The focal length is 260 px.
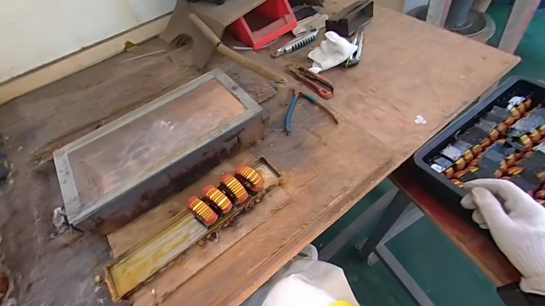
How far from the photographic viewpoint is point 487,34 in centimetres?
166.2

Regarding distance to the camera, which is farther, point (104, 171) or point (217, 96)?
point (217, 96)

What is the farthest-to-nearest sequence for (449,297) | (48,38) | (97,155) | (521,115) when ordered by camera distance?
(449,297)
(48,38)
(521,115)
(97,155)

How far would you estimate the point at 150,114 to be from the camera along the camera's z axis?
479mm

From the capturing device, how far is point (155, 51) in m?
0.815

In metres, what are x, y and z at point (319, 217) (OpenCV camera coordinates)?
(0.077, 0.106, 0.421)

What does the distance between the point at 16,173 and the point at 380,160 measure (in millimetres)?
742

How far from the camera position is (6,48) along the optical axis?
0.672m

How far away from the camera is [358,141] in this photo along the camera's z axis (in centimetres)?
48.9

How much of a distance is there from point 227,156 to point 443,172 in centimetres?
40.7

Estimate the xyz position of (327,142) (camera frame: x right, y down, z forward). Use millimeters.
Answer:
(107, -20, 502)

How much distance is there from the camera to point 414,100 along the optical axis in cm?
57.0

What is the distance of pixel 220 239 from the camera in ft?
1.336

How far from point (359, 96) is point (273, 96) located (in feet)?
0.755

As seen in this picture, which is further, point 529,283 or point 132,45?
point 132,45

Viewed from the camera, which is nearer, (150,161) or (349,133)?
(150,161)

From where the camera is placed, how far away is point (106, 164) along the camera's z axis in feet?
1.372

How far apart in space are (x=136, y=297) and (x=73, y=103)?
53.6cm

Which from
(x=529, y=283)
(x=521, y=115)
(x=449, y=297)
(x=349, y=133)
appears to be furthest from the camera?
(x=449, y=297)

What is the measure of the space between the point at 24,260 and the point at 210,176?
0.337m

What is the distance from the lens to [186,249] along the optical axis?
39.7 centimetres

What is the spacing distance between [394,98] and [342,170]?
0.821 ft

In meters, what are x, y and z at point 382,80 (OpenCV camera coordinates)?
(0.269, -0.177, 0.628)
